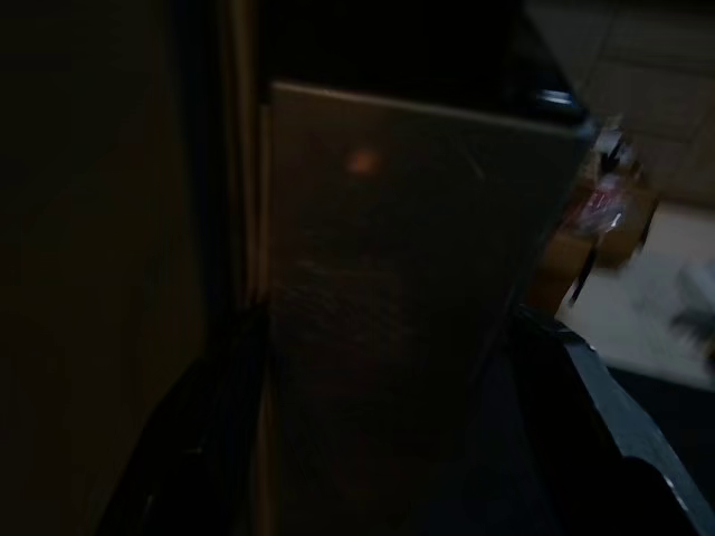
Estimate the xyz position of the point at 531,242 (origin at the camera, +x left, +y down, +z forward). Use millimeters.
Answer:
(-30, -4, 79)

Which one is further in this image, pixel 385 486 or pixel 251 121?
pixel 385 486

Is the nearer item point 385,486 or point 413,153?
point 413,153

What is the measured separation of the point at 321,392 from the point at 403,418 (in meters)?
0.020

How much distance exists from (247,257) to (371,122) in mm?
42

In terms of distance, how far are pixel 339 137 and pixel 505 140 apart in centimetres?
2.6

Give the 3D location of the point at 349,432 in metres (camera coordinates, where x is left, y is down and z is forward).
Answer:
(0.003, 0.039, 0.106)

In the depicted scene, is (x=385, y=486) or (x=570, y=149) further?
(x=385, y=486)

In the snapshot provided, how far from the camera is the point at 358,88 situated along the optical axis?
0.068 m

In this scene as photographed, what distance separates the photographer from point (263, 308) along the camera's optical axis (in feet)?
0.314

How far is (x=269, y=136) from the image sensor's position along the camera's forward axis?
0.071 metres

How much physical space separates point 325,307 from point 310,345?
0.034ft

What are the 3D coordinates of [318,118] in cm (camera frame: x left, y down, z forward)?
(0.6, -2.2, 6.9)

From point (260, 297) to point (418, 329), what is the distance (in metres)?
0.035

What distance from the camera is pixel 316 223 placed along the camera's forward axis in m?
0.079

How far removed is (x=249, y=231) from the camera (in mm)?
92

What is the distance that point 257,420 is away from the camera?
9.1cm

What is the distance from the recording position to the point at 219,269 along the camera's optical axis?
0.096 metres

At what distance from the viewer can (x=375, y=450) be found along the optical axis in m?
0.109

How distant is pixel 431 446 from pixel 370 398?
0.071ft

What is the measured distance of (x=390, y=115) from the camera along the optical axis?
0.069 meters
